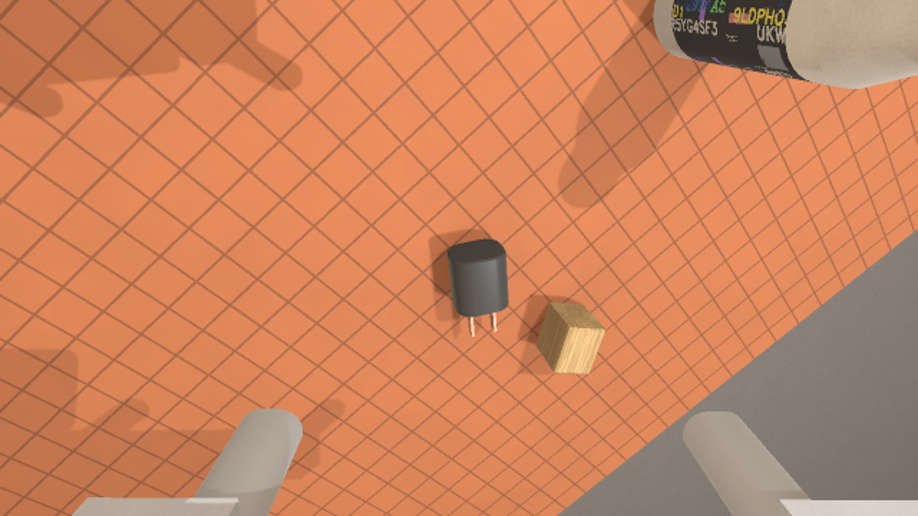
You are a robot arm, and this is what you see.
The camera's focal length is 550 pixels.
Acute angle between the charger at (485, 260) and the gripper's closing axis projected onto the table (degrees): 84
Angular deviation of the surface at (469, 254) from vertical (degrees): 0
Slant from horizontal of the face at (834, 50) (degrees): 69
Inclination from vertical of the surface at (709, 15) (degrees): 0
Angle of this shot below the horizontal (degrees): 60
